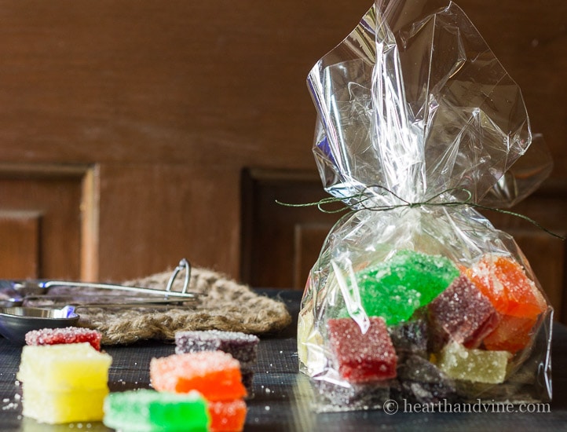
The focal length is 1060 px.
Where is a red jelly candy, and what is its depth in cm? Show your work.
Location: (64, 336)
Opposite edges: (25, 336), (101, 337)
Span in the image = √((101 − 25)² + (337 − 336)²) = 76 px
Real span ≈ 2.5 cm
Depth = focal length × real span ÷ span in the image = 1060 × 2.5 ÷ 76 = 34.9 cm
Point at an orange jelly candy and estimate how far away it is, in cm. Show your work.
Location: (199, 375)
Opposite edges: (150, 370), (241, 379)
Span in the image = √((241 − 150)² + (379 − 370)²) = 91 px
Real span ≈ 2.6 cm
Depth = focal length × real span ÷ span in the image = 1060 × 2.6 ÷ 91 = 30.3 cm
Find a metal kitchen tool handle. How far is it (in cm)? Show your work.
Location: (115, 287)
Opposite edges: (13, 285), (188, 283)
Span in the image = √((188 − 13)² + (285 − 283)²) = 175 px
Real span ≈ 8.1 cm
Depth = focal length × real span ÷ span in the image = 1060 × 8.1 ÷ 175 = 49.1 cm
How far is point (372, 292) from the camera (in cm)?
33.9
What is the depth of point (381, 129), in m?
0.382
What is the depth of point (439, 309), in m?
0.331
